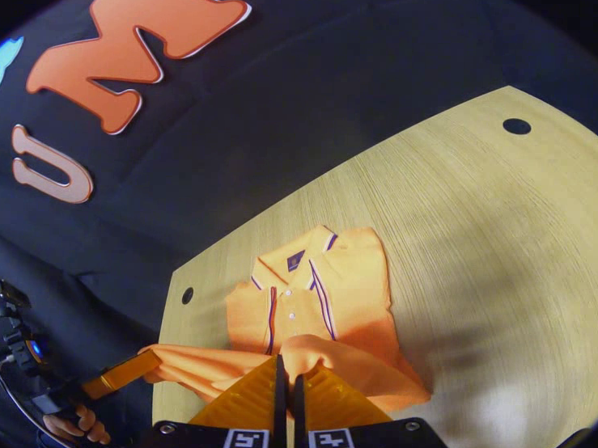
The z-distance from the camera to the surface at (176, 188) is 545 mm.
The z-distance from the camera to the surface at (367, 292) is 306 mm.
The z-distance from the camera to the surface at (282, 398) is 88 mm.
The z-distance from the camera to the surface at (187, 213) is 613 mm.
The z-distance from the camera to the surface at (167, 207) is 590 mm.
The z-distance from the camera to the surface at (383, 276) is 309 mm.
